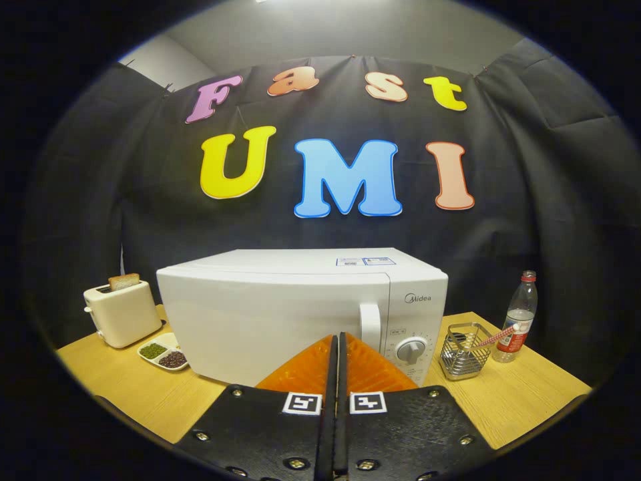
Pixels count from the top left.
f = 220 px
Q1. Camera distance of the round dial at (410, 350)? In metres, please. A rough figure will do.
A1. The round dial at (410, 350) sits about 0.21 metres away.

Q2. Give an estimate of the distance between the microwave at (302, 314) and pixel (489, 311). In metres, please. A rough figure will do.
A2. Somewhere around 0.72 metres.

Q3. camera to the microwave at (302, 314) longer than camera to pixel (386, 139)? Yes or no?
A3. no

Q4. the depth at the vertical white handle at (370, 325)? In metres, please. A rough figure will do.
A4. Around 0.18 metres.

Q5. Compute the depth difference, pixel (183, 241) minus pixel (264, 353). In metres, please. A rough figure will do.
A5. My estimate is 0.46 metres.

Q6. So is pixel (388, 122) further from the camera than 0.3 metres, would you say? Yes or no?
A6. yes

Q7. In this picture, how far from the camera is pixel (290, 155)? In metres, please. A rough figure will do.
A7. Maybe 0.67 metres.

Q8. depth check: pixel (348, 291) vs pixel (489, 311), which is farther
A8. Probably pixel (489, 311).

